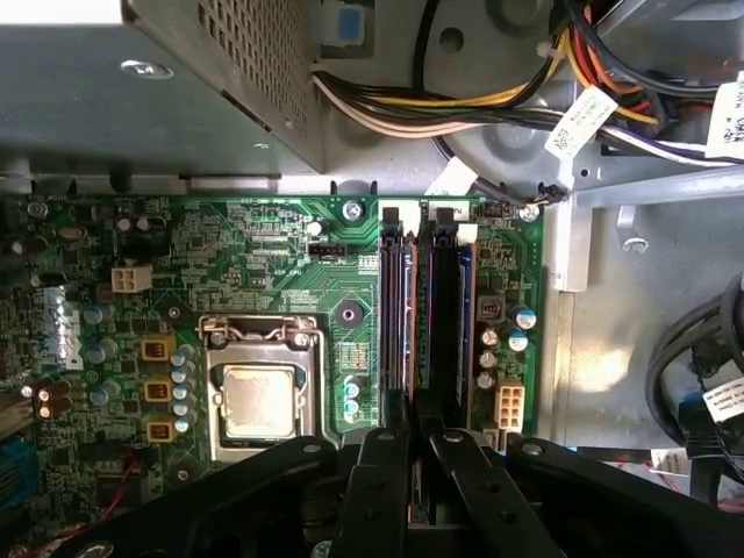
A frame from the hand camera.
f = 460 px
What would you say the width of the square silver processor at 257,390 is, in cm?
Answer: About 3.0 cm.
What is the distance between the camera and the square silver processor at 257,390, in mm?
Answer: 196 mm from the camera.
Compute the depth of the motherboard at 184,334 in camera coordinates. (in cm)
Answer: It's about 19.8 cm away.
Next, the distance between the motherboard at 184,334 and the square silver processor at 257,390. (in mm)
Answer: Around 40 mm, point to point.
